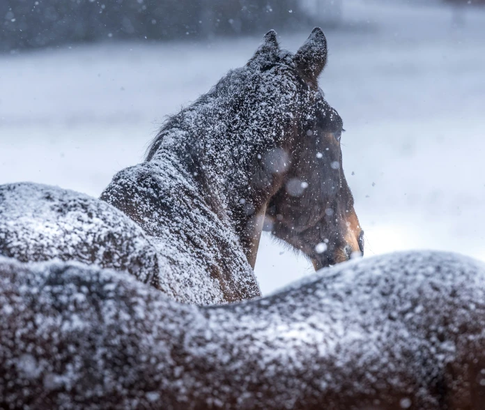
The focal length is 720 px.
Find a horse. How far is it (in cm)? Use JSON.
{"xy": [244, 176], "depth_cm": 198.9}
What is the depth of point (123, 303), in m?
1.13
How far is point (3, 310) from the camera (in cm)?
110.4
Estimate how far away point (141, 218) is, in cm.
173.2
